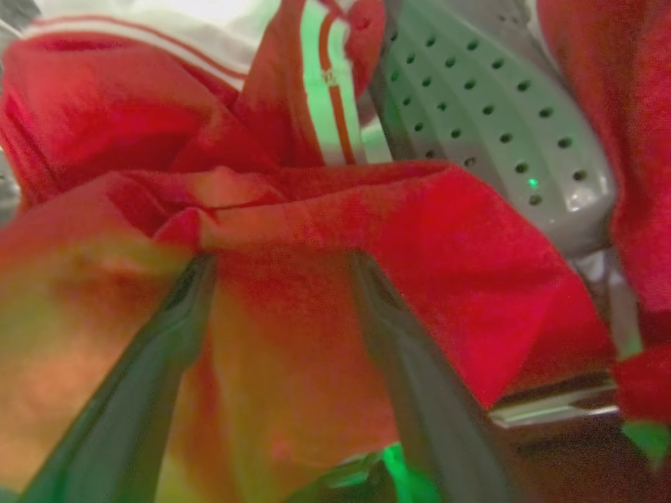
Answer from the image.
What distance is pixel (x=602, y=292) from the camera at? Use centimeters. 17.4 centimeters
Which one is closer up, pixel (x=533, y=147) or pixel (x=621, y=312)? pixel (x=533, y=147)
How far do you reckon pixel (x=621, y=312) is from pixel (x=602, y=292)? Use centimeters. 1.2 centimeters
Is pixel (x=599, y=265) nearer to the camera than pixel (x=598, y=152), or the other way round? pixel (x=598, y=152)
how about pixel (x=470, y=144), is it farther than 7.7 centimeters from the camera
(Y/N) Y
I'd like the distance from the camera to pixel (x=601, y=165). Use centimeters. 13.7 centimeters
